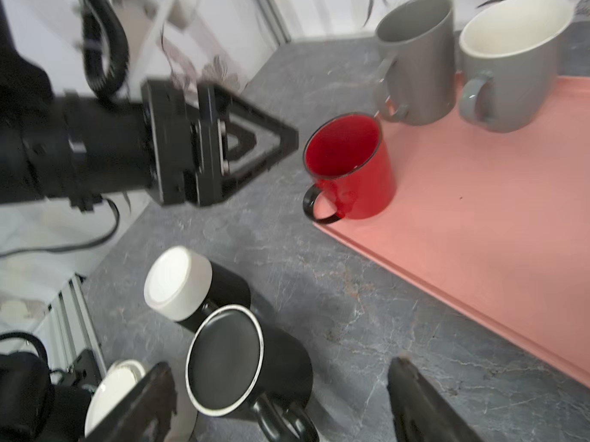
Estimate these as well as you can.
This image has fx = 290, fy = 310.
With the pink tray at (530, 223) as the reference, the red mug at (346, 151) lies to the left in the picture.
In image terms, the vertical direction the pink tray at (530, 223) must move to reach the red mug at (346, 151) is up.
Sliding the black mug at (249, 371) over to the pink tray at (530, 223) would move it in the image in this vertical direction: up.
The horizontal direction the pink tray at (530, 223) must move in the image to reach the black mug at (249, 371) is left.
